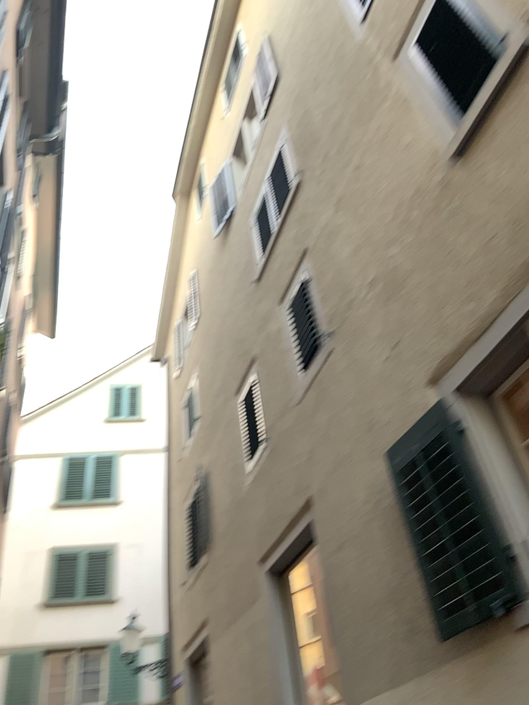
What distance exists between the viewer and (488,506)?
12.0 ft

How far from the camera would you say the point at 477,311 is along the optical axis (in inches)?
157

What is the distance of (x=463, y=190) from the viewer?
4.25 metres

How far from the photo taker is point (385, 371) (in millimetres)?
4918

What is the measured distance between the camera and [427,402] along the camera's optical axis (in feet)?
14.4

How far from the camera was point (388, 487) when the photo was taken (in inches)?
185

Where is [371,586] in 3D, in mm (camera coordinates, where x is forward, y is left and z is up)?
(4809, -864, -1916)

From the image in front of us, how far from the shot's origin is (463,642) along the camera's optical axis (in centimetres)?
374

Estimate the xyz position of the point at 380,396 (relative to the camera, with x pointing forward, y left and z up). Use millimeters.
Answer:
(4953, -959, -383)

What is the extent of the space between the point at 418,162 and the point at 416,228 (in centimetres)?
57

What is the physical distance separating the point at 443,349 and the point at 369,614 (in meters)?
2.27

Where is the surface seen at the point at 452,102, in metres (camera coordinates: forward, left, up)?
(4.53, -1.43, 1.91)

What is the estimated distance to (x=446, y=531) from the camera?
3.87 m

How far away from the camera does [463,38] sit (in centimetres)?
441
